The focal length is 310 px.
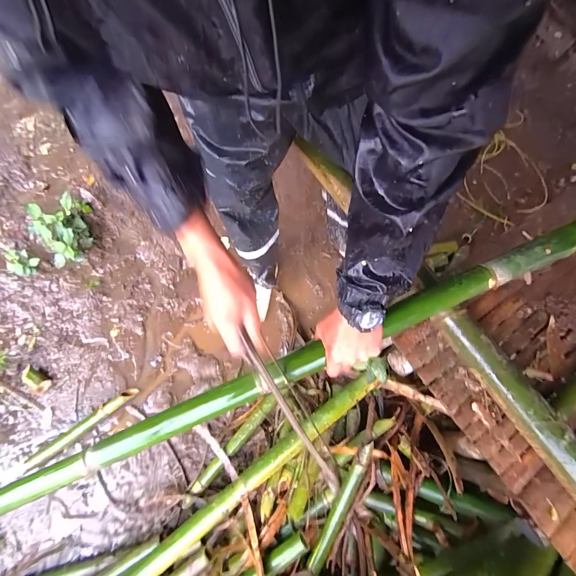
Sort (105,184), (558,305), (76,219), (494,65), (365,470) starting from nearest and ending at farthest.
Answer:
(494,65), (558,305), (365,470), (76,219), (105,184)

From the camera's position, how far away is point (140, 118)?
343mm

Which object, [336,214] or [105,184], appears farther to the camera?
[105,184]

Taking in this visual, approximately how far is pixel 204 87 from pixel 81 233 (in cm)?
108.5

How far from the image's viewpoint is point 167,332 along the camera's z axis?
113.9 cm

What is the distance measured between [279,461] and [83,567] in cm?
61.7

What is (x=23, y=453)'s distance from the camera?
98.8cm

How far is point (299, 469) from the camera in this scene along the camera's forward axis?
87.1 centimetres

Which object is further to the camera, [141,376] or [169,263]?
[169,263]

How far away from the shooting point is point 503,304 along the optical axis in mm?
634

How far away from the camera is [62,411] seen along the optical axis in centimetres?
103.0

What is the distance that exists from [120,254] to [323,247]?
0.808m

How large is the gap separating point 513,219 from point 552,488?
1258 mm

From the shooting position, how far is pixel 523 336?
2.010ft

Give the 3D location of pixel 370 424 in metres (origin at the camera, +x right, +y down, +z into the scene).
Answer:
(0.244, 0.402, 0.907)

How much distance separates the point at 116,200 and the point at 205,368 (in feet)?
2.535

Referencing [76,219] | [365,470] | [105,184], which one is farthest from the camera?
[105,184]

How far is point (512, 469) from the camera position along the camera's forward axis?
1.679 feet

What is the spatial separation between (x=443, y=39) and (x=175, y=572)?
1.198 m

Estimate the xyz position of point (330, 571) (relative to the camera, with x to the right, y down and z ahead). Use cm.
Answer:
(11.5, 76.1, 82.6)

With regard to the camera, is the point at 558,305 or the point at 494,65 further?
the point at 558,305

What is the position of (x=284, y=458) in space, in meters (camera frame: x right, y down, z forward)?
(-0.008, 0.485, 0.878)

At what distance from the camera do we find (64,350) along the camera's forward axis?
3.578 ft
